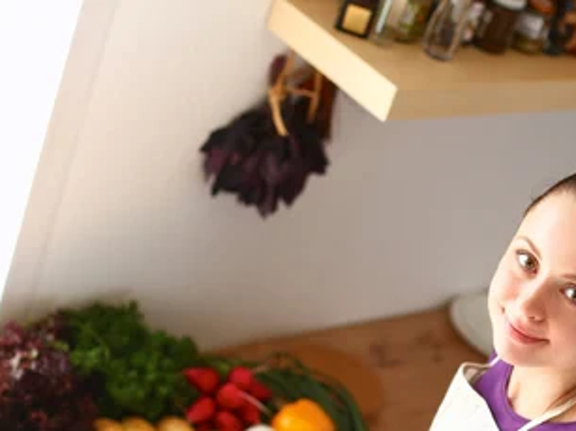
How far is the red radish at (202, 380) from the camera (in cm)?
213.1
